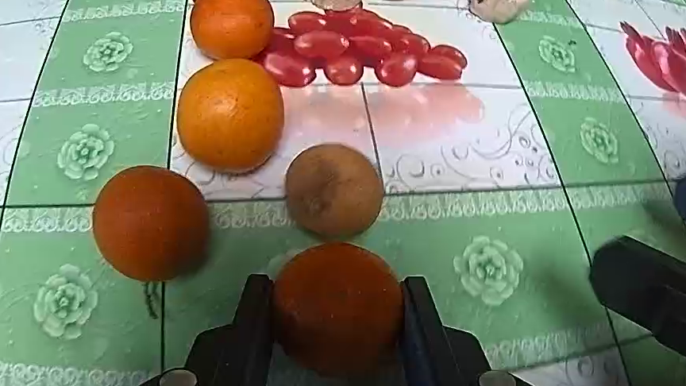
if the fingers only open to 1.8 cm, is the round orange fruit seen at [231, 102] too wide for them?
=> Yep.
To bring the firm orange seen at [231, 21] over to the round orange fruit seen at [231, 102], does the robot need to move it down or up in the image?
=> Down.
